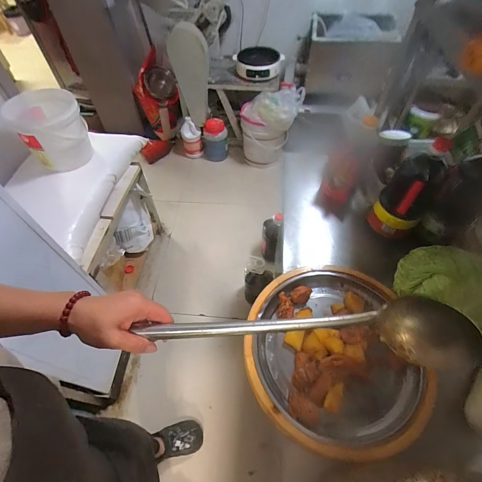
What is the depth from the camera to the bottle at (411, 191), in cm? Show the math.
Opposite edges: (431, 155), (384, 236)
Actual span across the view ≈ 23.1 cm
Span in pixels = √((431 − 384)² + (236 − 155)²) = 94 px
Focal length ≈ 280 px
Depth = focal length × actual span / span in pixels = 280 × 23.1 / 94 = 68.8 cm
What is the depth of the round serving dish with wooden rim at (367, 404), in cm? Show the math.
Opposite edges: (340, 267), (340, 460)
Actual span across the view ≈ 39.3 cm
Span in pixels = 460 − 267 = 193 px
Depth = focal length × actual span / span in pixels = 280 × 39.3 / 193 = 57.0 cm
